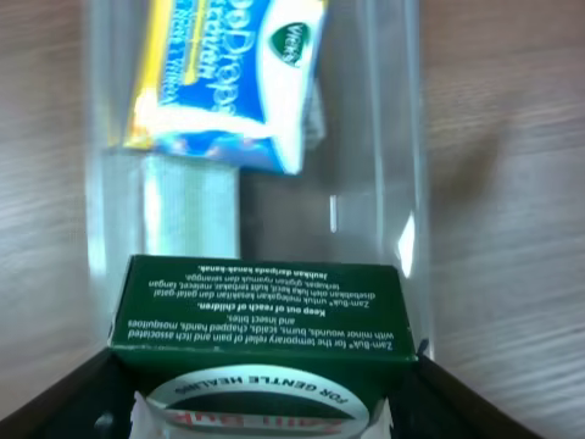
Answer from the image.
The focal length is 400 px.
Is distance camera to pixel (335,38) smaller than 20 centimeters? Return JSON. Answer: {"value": false}
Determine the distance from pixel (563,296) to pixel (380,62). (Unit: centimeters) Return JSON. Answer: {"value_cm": 20.5}
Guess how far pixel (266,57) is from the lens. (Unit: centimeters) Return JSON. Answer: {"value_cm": 17.6}
